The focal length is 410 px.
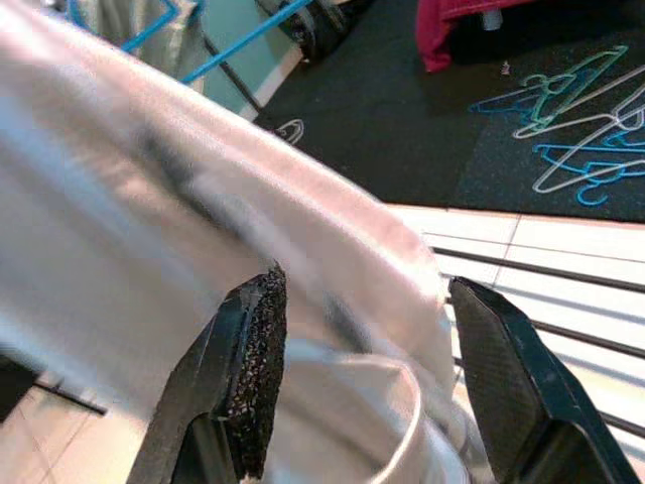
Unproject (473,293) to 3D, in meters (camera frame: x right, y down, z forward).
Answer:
(0.036, 0.013, 0.098)

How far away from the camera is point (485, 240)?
924 millimetres

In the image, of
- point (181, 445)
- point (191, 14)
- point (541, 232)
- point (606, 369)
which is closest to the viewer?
point (181, 445)

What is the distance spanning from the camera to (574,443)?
0.07 meters

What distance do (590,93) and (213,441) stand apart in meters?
1.20

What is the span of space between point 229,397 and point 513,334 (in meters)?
0.05

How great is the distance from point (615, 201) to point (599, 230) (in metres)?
0.07

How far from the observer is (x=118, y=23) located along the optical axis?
415 mm

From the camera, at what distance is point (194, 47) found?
0.47 metres

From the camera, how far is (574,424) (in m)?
0.07

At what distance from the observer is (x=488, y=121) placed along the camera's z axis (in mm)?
1112

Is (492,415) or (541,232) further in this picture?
(541,232)

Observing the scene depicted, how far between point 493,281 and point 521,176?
27.7cm

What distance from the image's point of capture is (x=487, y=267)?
2.901 ft

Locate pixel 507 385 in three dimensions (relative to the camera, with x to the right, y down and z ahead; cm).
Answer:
(3.5, 2.8, 7.7)

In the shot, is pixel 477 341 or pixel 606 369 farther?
pixel 606 369

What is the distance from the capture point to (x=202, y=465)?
0.07 metres

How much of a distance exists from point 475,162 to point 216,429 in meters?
1.09

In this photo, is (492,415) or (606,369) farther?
(606,369)

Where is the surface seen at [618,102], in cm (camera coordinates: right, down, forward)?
(67.6, -31.0, 93.2)

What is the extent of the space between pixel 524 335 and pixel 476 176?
1023 millimetres

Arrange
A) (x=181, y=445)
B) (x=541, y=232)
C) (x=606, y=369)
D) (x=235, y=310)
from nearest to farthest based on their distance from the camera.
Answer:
(x=181, y=445) → (x=235, y=310) → (x=606, y=369) → (x=541, y=232)

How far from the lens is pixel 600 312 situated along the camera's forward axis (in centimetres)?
72.2
